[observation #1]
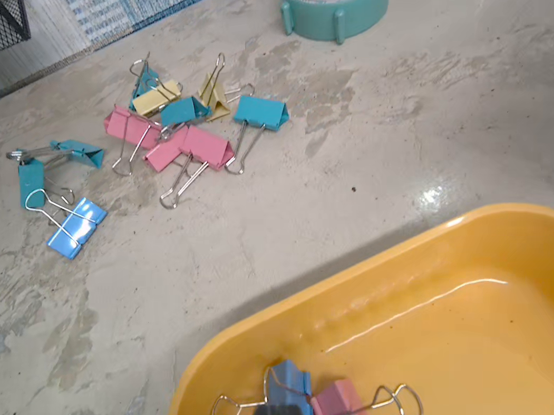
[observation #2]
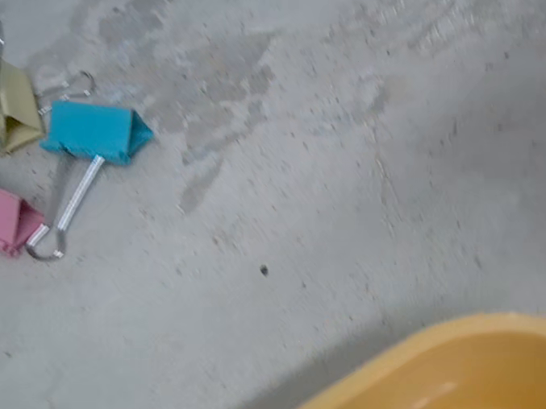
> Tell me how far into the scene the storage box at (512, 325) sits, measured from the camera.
12.6 centimeters
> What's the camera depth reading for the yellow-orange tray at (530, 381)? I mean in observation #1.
20.1 centimeters
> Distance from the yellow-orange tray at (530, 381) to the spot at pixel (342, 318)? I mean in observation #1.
11.2 centimeters
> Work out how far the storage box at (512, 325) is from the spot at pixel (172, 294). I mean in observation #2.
15.9 centimeters
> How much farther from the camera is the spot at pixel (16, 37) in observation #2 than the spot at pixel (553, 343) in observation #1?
17.5 centimeters
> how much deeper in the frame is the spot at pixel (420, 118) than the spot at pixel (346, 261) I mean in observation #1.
5.9 centimeters
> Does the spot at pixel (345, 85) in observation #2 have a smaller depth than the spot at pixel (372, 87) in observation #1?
Yes
